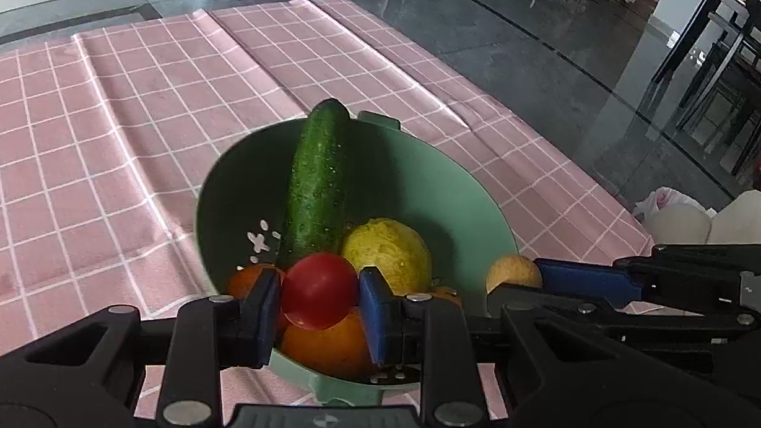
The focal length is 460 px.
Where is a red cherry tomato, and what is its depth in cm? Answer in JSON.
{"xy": [320, 290], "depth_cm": 14.6}
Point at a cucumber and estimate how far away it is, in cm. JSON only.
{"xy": [316, 187], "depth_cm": 28.1}
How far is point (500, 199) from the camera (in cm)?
42.5
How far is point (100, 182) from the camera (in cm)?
34.1
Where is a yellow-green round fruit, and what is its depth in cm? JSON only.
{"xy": [389, 246], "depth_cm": 27.5}
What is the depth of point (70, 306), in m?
0.259
